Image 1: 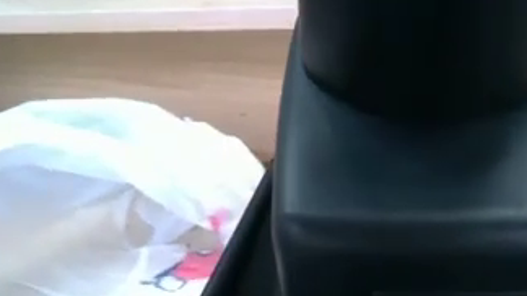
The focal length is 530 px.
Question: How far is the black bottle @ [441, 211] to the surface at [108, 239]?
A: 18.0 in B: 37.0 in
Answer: A

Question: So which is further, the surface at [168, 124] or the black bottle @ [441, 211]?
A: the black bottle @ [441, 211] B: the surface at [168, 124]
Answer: B

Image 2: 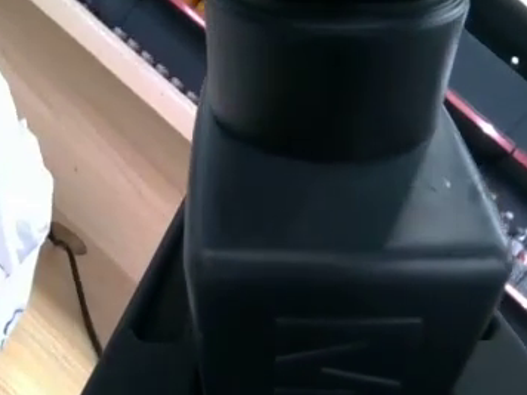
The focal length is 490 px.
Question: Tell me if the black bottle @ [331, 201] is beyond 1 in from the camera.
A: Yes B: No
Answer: A

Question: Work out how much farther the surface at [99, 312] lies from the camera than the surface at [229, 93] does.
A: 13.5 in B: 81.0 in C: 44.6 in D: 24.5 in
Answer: A

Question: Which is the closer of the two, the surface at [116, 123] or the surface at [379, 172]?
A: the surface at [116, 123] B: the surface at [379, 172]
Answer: B

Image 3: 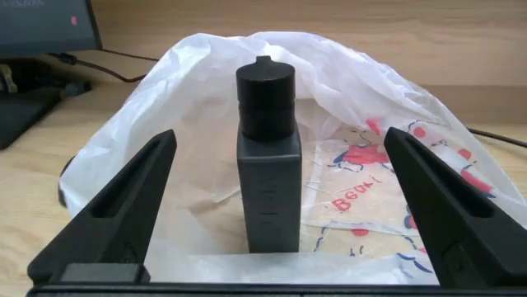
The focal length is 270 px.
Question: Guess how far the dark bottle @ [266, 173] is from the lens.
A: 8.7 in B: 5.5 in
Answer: B

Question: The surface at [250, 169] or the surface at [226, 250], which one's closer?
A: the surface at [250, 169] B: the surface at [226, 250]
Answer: A

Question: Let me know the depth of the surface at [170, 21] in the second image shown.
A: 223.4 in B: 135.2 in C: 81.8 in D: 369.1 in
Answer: C

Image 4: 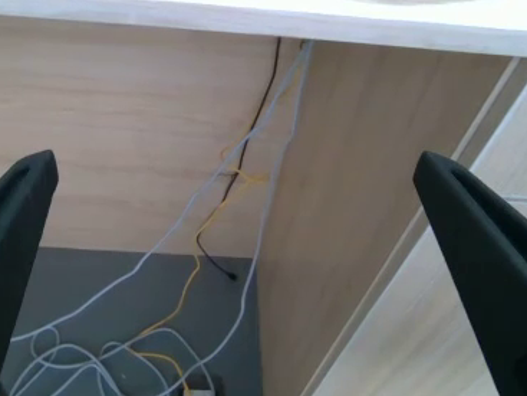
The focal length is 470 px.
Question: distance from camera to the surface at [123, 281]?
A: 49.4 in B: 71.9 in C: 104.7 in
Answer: A

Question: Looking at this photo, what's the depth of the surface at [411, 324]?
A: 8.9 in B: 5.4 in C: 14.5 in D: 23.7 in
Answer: D

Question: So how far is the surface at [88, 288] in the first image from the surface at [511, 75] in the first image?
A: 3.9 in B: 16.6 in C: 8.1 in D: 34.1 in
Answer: B

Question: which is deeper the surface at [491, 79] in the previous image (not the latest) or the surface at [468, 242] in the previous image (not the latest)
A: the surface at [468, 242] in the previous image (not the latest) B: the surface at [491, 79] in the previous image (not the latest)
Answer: B

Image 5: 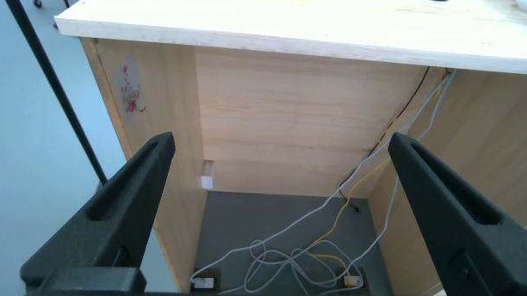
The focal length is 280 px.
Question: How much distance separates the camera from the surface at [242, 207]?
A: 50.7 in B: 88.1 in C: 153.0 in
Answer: A

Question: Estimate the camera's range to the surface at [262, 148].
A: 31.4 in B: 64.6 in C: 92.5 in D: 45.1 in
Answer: D

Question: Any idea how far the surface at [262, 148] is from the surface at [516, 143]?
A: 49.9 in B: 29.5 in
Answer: B

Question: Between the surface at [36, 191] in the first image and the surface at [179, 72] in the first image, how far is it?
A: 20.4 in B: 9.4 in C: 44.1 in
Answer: B

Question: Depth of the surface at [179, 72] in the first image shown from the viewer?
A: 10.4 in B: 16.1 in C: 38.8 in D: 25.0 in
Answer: D

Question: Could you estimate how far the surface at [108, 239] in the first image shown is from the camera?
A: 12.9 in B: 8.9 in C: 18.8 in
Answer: C

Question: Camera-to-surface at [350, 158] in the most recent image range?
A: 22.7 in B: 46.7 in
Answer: B

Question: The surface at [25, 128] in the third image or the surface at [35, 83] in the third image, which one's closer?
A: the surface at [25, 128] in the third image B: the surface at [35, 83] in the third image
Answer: A

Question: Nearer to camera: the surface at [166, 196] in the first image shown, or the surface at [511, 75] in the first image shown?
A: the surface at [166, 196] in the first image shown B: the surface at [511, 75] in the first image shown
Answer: B

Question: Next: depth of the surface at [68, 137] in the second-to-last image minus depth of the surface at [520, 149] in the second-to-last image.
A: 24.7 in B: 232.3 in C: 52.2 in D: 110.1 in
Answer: A

